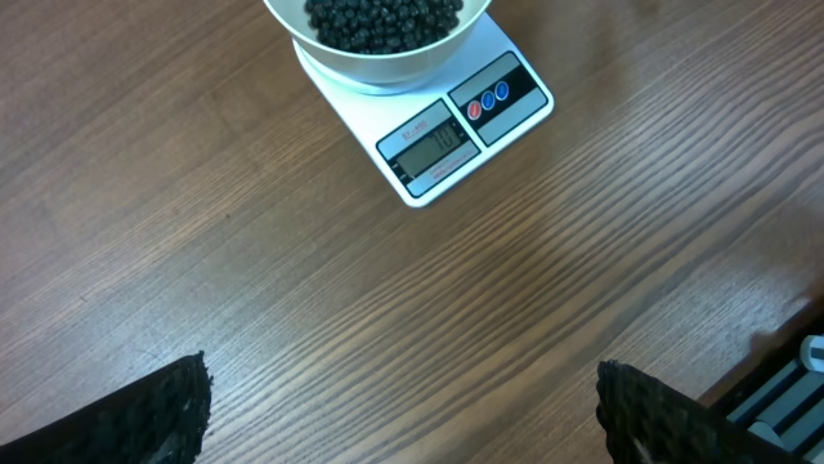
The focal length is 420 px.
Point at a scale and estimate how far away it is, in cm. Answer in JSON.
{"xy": [433, 124], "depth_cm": 33.3}
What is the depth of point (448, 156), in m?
0.332
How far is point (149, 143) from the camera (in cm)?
35.0
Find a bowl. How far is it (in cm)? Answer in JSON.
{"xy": [404, 66], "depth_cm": 27.0}
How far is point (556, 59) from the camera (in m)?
0.367
